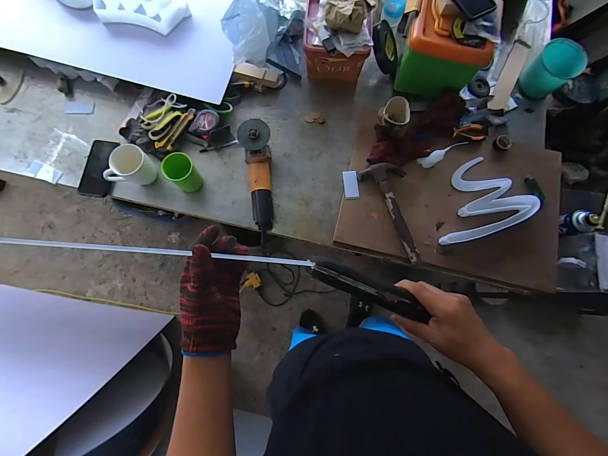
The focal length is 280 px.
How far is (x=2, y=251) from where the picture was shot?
143.8cm

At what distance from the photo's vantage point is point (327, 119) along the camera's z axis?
0.846 meters

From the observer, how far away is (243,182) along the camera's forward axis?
0.790 m

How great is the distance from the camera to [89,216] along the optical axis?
4.901 ft

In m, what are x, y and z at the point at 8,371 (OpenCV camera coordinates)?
(-1.102, 0.535, 1.049)

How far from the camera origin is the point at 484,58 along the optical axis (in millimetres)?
699

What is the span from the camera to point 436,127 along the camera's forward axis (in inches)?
31.28

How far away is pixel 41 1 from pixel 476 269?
1480 mm

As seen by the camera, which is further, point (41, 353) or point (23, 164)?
point (41, 353)

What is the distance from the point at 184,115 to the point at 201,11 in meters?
0.356

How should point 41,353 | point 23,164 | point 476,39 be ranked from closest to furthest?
point 476,39
point 23,164
point 41,353

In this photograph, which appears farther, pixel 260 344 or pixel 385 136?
pixel 260 344

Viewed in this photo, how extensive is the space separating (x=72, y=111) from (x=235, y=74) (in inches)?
19.52

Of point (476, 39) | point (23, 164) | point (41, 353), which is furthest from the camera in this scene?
point (41, 353)

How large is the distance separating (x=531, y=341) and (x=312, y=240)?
1.512m

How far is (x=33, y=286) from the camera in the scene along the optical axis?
1.377m

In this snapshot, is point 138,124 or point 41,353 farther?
point 41,353

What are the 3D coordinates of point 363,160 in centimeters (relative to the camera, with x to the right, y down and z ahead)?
(16.6, -19.0, 78.9)

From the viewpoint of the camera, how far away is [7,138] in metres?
0.812

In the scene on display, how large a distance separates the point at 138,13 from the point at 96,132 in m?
0.386

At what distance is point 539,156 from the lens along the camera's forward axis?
2.664ft

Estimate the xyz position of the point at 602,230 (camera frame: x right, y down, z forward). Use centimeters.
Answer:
(80.5, 0.6, 76.2)

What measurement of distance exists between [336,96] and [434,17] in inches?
12.01
